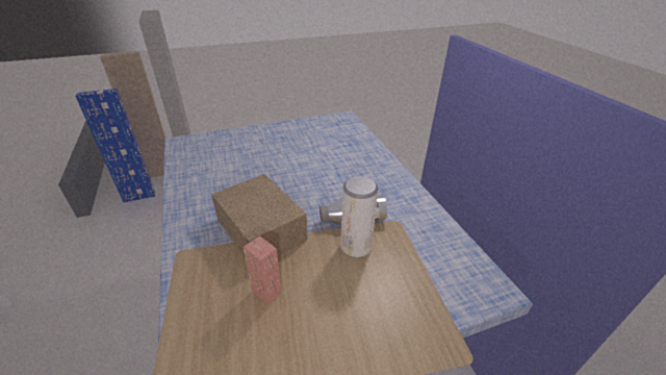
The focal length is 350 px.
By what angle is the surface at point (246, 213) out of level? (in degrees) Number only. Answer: 0
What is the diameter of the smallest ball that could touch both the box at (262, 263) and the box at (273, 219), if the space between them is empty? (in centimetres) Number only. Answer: 3
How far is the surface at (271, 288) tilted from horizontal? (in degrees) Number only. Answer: 90
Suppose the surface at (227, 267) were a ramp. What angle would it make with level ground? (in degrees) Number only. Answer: 0
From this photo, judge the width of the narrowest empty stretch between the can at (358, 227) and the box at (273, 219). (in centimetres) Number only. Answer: 6
